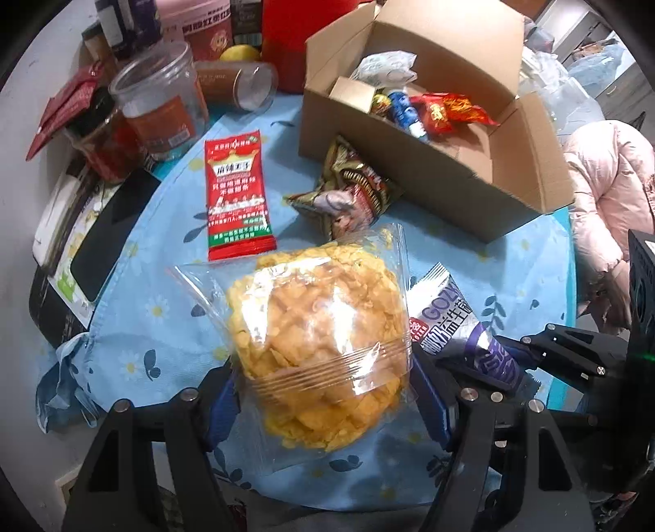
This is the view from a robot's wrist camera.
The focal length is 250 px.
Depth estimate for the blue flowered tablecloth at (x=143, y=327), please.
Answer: 171 millimeters.
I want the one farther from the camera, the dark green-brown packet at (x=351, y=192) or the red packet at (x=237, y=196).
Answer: The red packet.
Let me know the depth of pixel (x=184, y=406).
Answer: 65 millimeters.
